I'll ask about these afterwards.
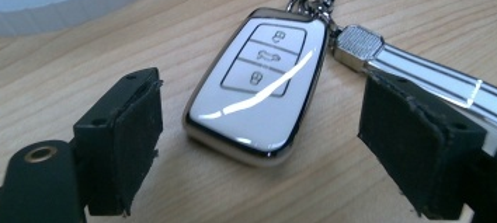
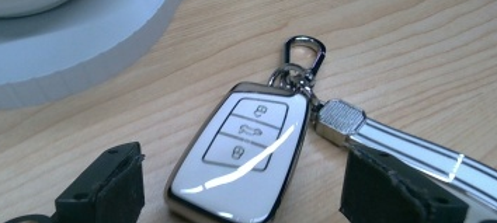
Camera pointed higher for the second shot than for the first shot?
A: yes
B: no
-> A
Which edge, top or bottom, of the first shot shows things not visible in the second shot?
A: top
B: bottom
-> B
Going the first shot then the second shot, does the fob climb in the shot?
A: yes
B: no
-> B
